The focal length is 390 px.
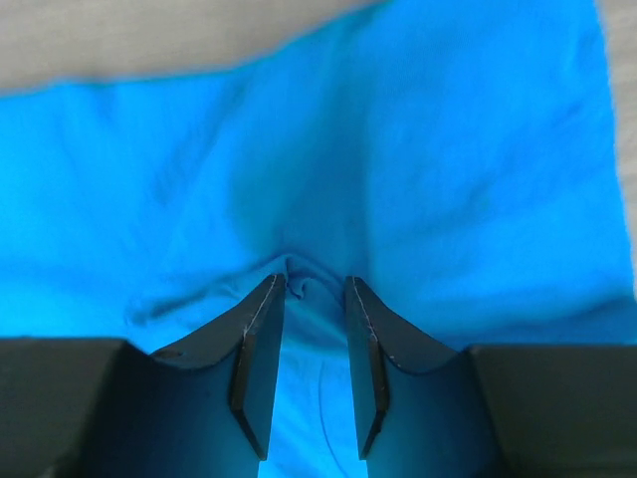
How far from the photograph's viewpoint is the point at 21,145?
15.3cm

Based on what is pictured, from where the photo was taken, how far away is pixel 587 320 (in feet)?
0.50

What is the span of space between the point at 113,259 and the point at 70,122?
5.6 centimetres

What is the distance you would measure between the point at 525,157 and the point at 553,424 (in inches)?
5.11

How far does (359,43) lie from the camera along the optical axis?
0.13 m

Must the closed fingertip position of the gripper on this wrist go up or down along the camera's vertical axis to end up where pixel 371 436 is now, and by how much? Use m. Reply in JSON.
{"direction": "down", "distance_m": 0.022}

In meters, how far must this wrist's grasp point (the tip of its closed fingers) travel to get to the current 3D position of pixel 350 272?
0.02

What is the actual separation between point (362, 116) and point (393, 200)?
0.03m

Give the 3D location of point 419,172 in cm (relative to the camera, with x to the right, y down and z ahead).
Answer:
(3.7, -2.4, 14.4)

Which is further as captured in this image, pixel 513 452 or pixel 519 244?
pixel 519 244

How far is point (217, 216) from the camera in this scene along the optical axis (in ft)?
0.51

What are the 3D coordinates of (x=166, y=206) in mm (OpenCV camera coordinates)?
(-62, -13, 158)

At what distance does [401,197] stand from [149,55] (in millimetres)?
107

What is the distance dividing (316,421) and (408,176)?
119 mm

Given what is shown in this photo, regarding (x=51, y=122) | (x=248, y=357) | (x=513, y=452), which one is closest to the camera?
(x=513, y=452)

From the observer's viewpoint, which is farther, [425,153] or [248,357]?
[425,153]

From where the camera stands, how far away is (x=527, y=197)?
0.14m

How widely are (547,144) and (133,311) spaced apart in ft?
0.58

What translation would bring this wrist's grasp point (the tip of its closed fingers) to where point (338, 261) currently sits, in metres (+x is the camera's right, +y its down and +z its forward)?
(0.010, -0.009, 0.007)

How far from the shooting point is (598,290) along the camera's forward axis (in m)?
0.15

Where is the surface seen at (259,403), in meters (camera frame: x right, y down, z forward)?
(-0.014, 0.039, 0.091)

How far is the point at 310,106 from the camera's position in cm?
14.2

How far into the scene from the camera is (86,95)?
14.7 cm

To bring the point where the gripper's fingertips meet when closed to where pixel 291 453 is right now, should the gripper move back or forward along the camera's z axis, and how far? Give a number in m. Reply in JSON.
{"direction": "forward", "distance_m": 0.035}

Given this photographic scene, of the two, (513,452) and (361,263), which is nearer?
(513,452)

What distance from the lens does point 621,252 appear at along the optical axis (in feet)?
0.47

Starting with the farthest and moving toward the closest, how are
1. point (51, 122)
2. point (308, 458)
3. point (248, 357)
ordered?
point (308, 458), point (51, 122), point (248, 357)
